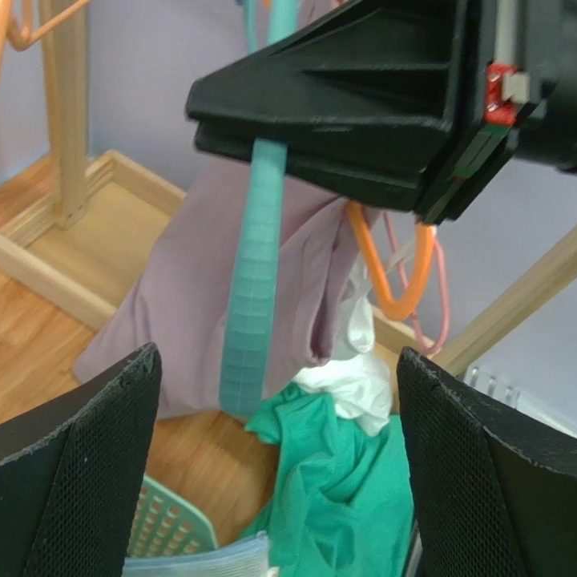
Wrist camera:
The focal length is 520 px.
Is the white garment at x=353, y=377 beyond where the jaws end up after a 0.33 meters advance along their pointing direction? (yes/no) no
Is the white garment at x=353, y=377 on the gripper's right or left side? Hmm, right.
